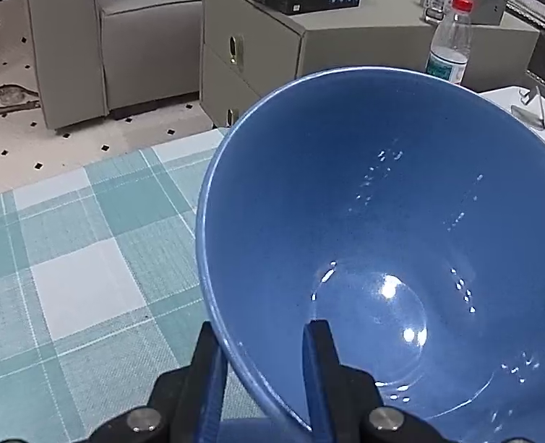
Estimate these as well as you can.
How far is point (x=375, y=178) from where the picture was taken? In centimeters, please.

20.4 cm

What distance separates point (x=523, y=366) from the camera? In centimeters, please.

16.0 cm

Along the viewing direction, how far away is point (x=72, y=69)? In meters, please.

1.059 m

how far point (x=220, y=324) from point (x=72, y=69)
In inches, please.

45.9 in

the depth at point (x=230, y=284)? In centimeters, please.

13.6 cm

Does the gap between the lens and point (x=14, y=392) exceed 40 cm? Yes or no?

No

